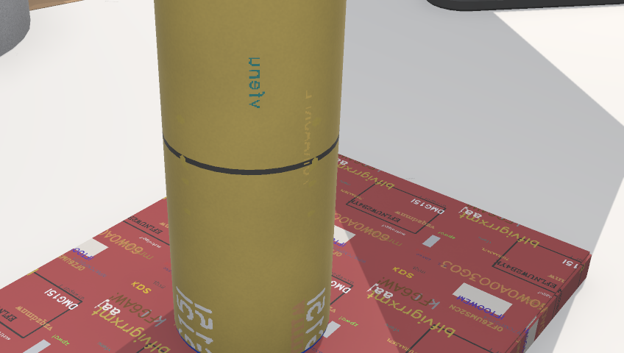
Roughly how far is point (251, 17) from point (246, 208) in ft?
0.186

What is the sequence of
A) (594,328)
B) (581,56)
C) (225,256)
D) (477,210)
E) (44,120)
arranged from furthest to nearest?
(581,56) > (44,120) > (477,210) > (594,328) > (225,256)

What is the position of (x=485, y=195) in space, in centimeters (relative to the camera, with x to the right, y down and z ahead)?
(8.1, 0.9, 39.8)

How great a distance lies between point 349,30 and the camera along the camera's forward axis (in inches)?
22.68

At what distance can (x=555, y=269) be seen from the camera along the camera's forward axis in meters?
0.329

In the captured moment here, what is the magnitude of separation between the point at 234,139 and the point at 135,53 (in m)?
0.320

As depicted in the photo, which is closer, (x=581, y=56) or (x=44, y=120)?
(x=44, y=120)

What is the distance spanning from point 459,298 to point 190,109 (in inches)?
5.26

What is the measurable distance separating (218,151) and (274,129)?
0.017 meters

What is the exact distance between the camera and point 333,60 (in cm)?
23.4

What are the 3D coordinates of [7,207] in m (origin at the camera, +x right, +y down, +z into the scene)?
(-0.134, 0.013, 0.377)

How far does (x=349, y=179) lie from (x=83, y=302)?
0.437ft

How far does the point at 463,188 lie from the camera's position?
403mm

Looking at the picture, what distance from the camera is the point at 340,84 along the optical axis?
0.803 feet

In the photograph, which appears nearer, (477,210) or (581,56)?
(477,210)

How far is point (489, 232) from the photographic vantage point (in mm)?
350

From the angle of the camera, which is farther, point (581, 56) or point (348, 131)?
point (581, 56)

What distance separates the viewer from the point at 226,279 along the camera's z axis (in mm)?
256

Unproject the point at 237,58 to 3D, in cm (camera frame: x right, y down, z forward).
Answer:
(-1.9, -3.0, 21.9)

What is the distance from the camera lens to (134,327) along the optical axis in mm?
293

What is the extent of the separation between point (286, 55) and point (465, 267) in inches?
5.61

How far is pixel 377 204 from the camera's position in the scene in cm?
36.6

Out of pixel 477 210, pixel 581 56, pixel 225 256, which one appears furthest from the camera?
pixel 581 56
